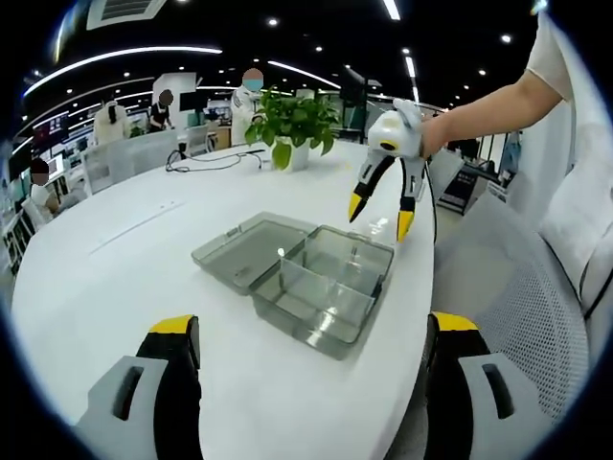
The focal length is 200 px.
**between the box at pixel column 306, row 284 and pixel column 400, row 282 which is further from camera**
Pixel column 400, row 282, it's more distant.

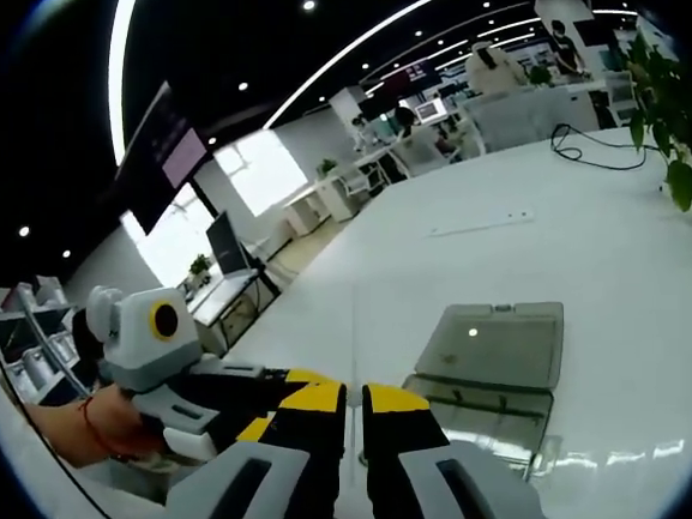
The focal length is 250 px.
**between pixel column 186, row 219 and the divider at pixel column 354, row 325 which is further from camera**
Pixel column 186, row 219, it's more distant.

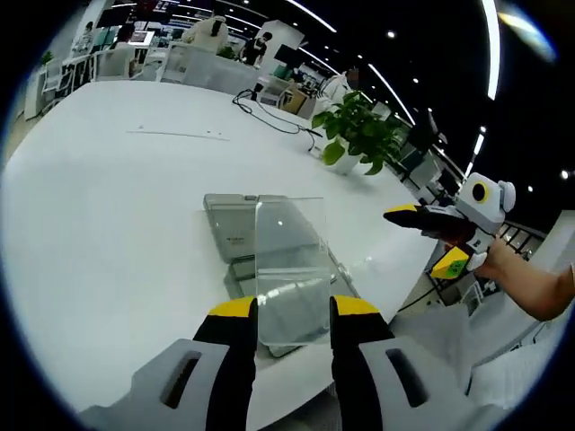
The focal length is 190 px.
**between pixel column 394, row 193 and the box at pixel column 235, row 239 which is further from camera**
Pixel column 394, row 193, it's more distant.

